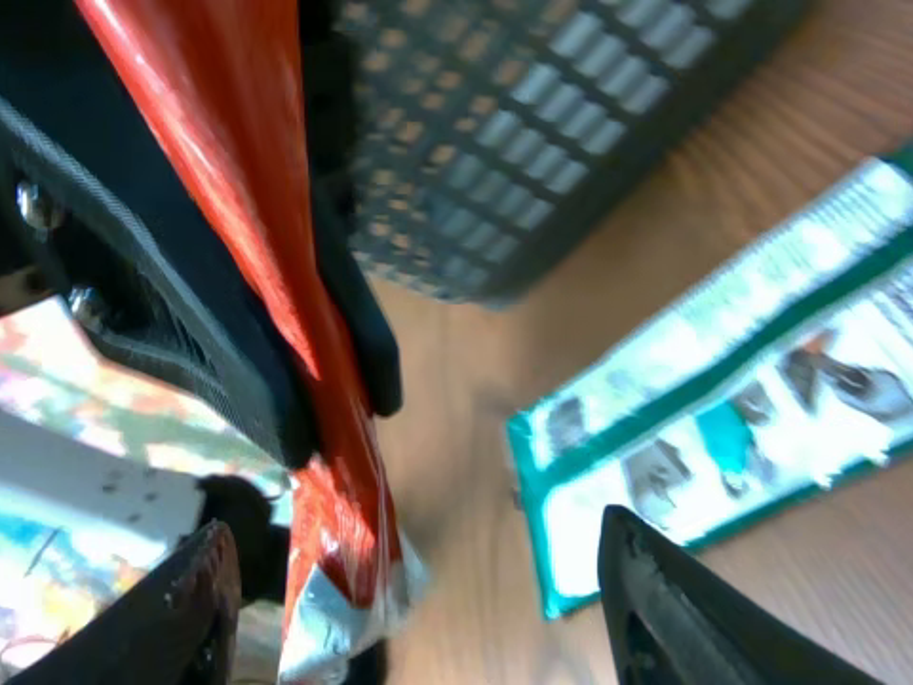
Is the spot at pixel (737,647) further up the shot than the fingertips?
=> No.
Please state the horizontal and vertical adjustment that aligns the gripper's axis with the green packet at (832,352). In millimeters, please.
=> It's 187 millimetres to the right and 45 millimetres down in the gripper's frame.
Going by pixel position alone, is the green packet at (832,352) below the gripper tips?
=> No.
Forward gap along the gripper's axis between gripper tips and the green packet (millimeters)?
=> 171 millimetres ahead.
